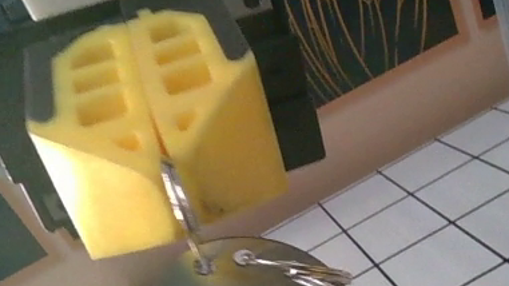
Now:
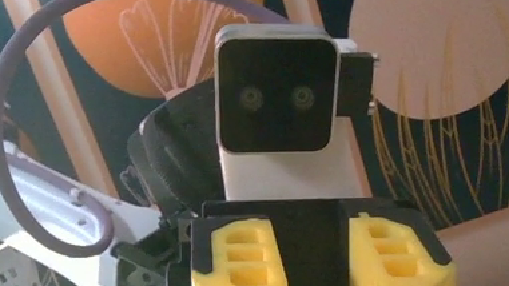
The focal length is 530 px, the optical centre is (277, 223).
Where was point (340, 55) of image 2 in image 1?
moved
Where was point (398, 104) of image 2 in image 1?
out of view
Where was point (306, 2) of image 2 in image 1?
out of view
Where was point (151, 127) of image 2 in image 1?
moved
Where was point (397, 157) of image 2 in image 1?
hidden
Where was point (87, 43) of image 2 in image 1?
out of view
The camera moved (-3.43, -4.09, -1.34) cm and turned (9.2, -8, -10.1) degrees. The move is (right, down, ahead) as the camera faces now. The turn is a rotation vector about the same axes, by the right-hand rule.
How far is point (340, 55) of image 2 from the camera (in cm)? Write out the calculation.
In image 1: it moved, so can't triangulate
Estimated depth ≈ 18.5 cm
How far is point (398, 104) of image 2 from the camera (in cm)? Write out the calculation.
In image 1: out of view, so can't triangulate
Estimated depth ≈ 75.5 cm
